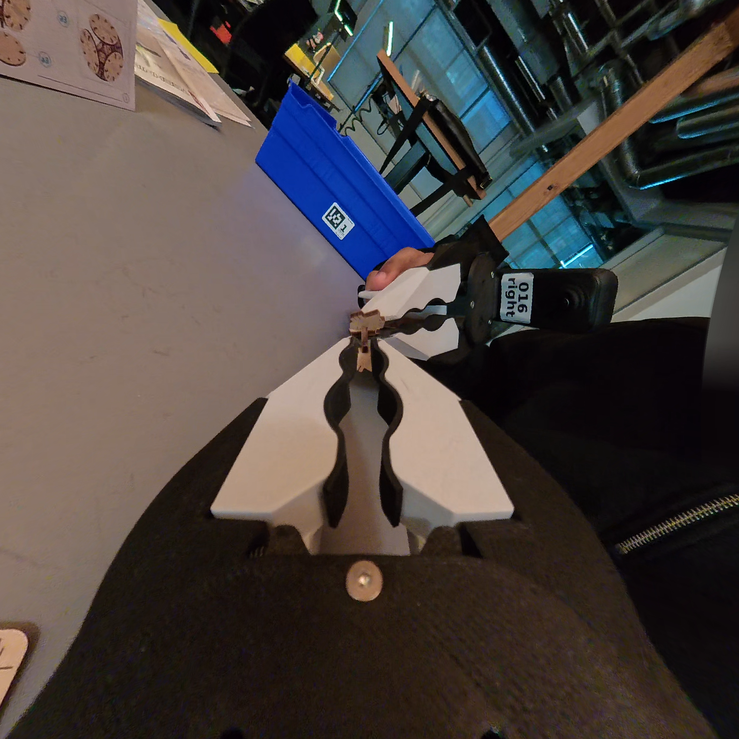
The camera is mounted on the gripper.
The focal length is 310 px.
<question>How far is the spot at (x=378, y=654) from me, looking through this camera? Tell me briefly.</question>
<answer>Roughly 43 millimeters.</answer>
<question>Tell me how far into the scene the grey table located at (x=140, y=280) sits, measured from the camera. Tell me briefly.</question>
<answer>The grey table located at (x=140, y=280) sits about 172 millimeters away.</answer>
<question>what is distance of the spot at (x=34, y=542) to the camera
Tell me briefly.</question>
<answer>Depth: 90 millimeters.</answer>
